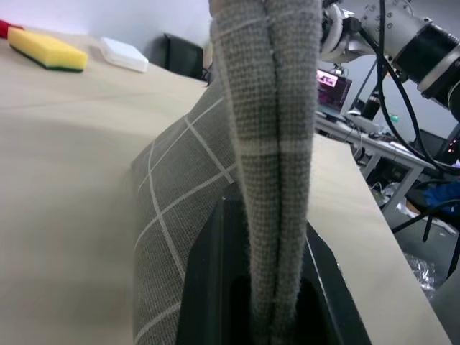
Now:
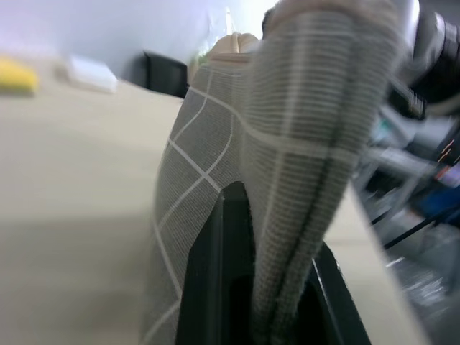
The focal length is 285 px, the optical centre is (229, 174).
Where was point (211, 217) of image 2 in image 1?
on the gripper
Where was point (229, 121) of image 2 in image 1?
hidden
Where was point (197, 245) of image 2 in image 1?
on the gripper
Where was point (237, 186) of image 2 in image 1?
on the gripper
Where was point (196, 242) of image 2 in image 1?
on the gripper
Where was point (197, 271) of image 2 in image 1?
on the gripper
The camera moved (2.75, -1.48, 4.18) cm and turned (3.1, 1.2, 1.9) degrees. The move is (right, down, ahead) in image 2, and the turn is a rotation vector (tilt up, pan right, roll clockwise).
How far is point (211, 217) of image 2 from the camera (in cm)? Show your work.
Match in image 1: it moves with the camera, so can't triangulate
Estimated depth ≈ 7.1 cm
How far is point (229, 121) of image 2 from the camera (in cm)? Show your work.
Match in image 1: hidden, so can't triangulate
Estimated depth ≈ 12.2 cm
